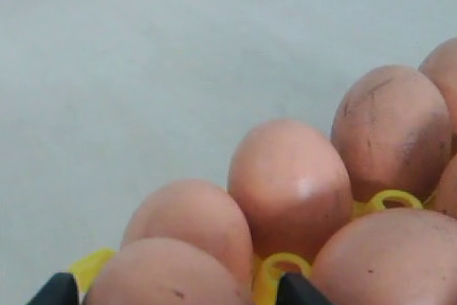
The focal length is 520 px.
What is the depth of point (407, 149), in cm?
19.0
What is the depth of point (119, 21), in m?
0.451
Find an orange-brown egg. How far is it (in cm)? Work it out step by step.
Location: (390, 130)
Endpoints: (388, 66), (393, 188)
Size in pixels = sqrt((393 - 388)^2 + (188 - 66)^2) = 122 px
True size ≈ 4.8 cm
Depth = focal length * true size / size in pixels = 520 * 4.8 / 122 = 20.5 cm
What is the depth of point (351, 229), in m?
0.150
